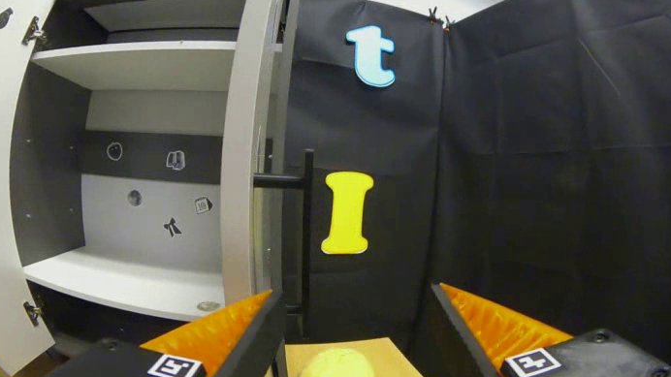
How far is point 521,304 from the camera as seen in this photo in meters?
0.752

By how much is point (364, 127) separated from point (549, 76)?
2.152 feet

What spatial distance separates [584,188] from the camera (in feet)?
1.961

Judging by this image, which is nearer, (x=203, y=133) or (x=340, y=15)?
(x=203, y=133)

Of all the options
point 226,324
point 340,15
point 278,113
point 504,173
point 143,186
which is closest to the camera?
point 226,324

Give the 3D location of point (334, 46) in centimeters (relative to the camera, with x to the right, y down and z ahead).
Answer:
(-1.0, -58.9, 102.4)

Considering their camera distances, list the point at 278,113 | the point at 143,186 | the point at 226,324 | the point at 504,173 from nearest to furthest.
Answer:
the point at 226,324, the point at 278,113, the point at 143,186, the point at 504,173

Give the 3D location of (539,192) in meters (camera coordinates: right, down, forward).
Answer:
(0.571, 0.029, 0.738)

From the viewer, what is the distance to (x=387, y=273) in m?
1.143

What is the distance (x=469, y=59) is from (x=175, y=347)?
1233 mm

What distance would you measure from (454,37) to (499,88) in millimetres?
399

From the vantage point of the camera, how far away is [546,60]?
67.4 centimetres

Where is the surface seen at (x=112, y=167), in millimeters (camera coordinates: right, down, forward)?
(-519, -38, 586)

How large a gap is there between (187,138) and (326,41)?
2.281ft

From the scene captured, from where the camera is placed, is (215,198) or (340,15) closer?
(215,198)

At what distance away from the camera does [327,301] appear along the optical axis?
43.28 inches

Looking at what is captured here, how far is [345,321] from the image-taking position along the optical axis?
112.4 centimetres

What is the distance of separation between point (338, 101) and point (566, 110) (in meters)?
0.745

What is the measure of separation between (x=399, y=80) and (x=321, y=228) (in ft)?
2.243

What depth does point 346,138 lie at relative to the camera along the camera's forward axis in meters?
1.063

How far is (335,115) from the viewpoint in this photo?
104.6cm

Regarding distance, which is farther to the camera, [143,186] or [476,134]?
[476,134]

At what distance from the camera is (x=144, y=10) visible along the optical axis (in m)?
0.472
